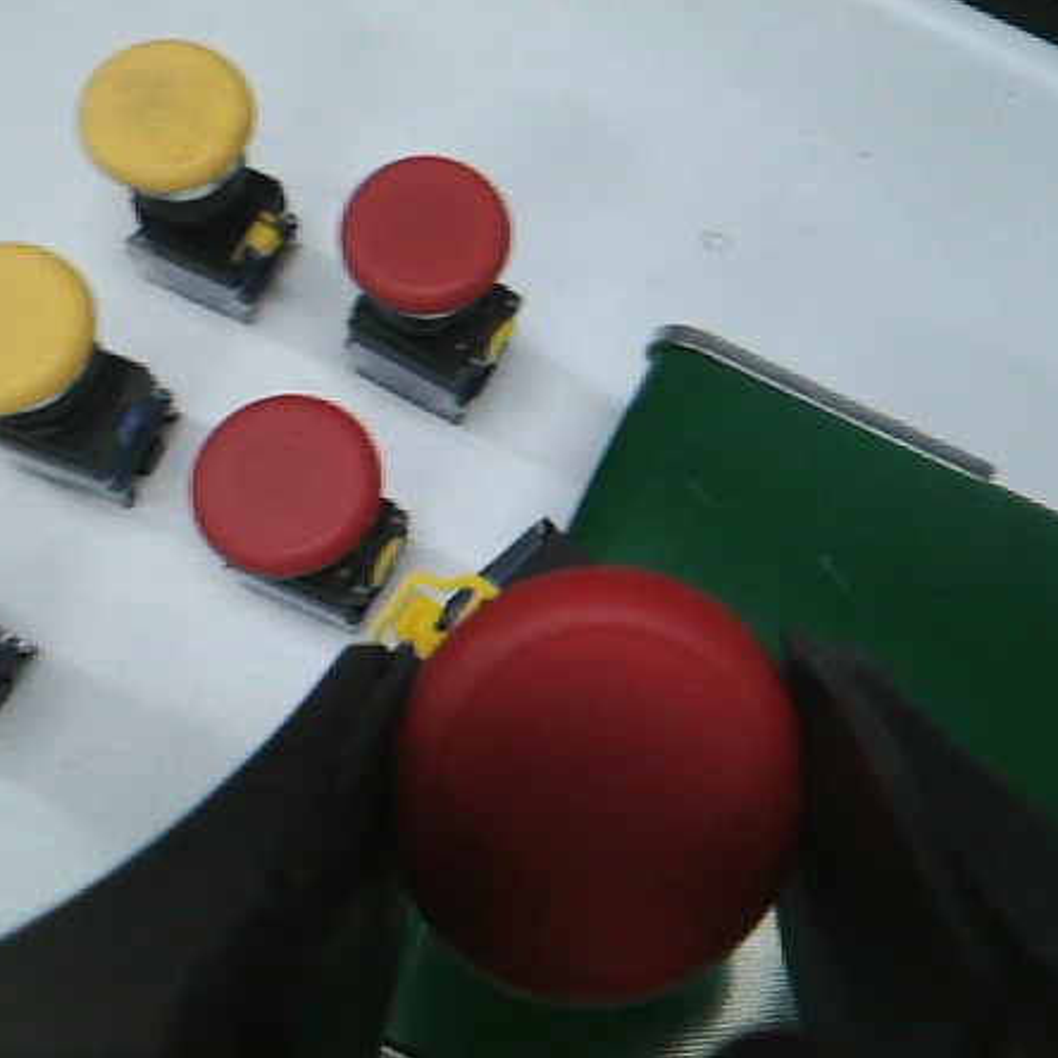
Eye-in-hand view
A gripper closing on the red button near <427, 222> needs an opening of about 3.7 cm.
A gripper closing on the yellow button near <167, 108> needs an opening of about 3.7 cm.
